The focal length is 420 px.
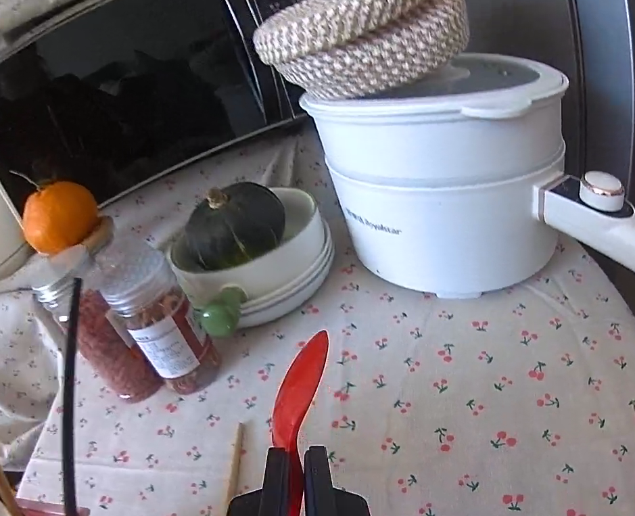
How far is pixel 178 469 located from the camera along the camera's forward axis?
27.5 centimetres

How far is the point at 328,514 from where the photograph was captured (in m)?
0.081

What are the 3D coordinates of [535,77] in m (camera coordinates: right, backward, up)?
(0.178, -0.293, 0.161)

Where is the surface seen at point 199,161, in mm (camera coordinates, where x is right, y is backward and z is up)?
(-159, -551, 138)

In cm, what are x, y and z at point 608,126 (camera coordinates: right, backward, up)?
(30.8, -35.6, 16.2)

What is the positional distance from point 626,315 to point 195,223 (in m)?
0.401

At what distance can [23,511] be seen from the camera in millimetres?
162

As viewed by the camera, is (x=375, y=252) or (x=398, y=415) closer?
(x=398, y=415)

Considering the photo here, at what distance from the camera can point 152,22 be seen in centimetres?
41.0

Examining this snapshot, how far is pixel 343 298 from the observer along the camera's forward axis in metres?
0.395

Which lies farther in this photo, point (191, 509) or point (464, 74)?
point (464, 74)

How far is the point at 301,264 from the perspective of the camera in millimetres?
368

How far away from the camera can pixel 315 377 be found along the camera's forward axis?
136mm

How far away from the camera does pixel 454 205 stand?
0.961 ft

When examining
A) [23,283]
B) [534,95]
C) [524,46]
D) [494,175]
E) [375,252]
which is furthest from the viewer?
[23,283]

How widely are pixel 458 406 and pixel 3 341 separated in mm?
579

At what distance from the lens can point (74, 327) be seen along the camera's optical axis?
0.138m

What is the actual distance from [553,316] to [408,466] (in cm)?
18.3

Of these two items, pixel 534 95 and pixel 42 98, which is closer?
pixel 534 95

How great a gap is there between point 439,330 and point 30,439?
64.4 centimetres

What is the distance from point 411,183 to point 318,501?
0.816 feet

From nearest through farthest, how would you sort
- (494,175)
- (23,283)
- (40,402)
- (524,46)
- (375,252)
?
(494,175), (375,252), (524,46), (23,283), (40,402)

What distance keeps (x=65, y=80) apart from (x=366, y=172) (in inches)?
14.42
